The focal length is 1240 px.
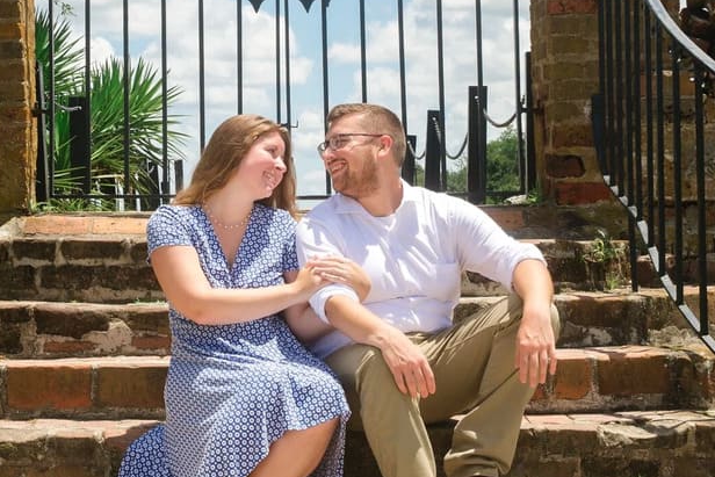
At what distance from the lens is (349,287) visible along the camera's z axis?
10.7 feet

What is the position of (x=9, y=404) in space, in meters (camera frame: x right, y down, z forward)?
(-1.08, 0.52, 3.84)

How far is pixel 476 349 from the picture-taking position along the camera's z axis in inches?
131

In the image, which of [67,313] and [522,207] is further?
[522,207]

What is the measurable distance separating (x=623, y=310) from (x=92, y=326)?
1.80 metres

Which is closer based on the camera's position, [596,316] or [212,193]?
[212,193]

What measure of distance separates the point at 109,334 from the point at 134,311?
112 mm

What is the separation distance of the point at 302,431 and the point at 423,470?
0.31 metres

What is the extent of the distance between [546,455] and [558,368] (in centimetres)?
37

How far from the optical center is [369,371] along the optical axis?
10.3 ft

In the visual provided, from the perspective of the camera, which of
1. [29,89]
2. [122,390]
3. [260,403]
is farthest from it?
[29,89]

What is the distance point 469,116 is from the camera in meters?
5.67

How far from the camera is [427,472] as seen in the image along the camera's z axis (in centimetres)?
305

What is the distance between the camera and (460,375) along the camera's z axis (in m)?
3.38

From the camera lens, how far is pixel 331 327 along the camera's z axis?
11.1 feet

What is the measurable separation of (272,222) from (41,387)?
98cm

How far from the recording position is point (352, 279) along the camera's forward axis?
326 cm

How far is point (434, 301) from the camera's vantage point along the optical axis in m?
3.51

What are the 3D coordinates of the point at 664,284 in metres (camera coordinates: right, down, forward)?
(1.02, 0.15, 4.18)

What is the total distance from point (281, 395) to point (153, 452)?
52 centimetres

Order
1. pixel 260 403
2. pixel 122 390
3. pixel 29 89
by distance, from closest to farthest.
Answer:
pixel 260 403 < pixel 122 390 < pixel 29 89

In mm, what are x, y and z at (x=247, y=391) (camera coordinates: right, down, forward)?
(-275, 382, 3104)

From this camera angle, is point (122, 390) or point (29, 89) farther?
point (29, 89)
